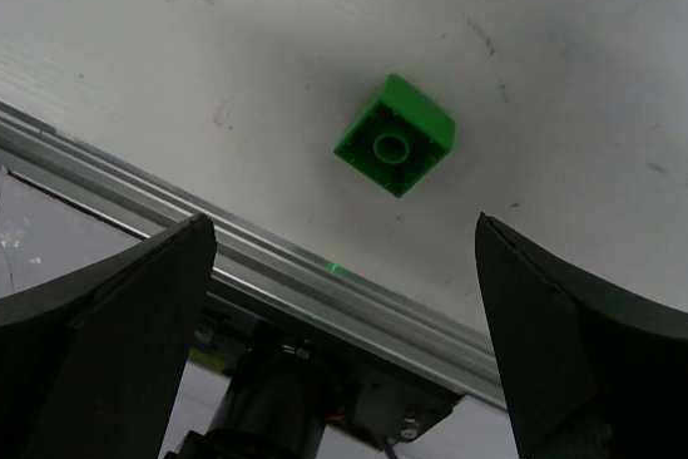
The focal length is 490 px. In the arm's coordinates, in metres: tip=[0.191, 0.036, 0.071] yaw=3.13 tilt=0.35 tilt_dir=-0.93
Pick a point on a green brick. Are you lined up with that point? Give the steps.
Green brick: at (402, 134)
Going straight down, the gripper lands at: (374, 149)
Offset right in the picture ~ 0.010 m
Offset up in the picture ~ 0.007 m
Picture right, in the arm's axes = (cos(yaw), sin(yaw)) = (cos(3.13), sin(3.13)) = (-1.000, 0.012)
Picture up, in the arm's axes = (-sin(yaw), cos(yaw)) = (-0.012, -1.000)
Move = offset right * picture right + offset up * picture up = 0.010 * (-1.000, 0.012) + 0.007 * (-0.012, -1.000) = (-0.010, -0.007) m
Goal = tip + move = (0.191, 0.036) + (-0.010, -0.007) = (0.181, 0.029) m
Distance to move = sqrt((-0.010)**2 + (-0.007)**2) = 0.012 m
Lined up (within 0.02 m)? 0.012 < 0.02, so yes
